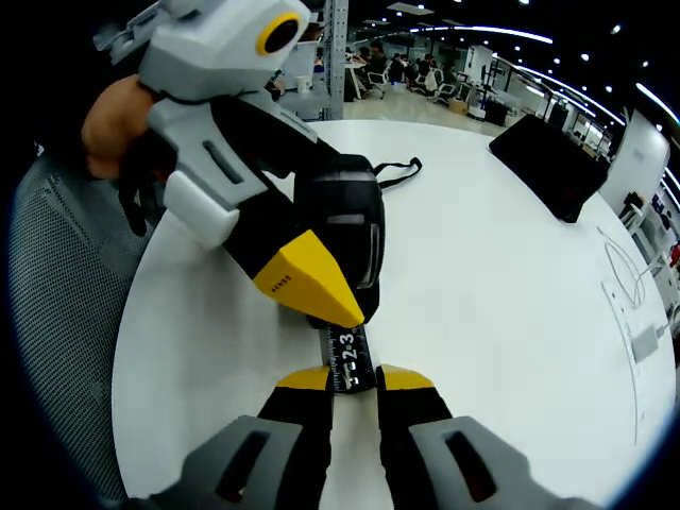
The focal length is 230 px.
Of the surface at x=530, y=248 and the surface at x=243, y=387, which lies nearer to the camera? Tell me briefly.
Answer:
The surface at x=243, y=387, I think.
What distance separates the surface at x=523, y=329 from the camera in cm? Tell me briefly.
Answer:
It's 13.8 cm away.
The blade is how far from the camera in cm? Tell me briefly.
Answer:
Somewhere near 11.7 cm.
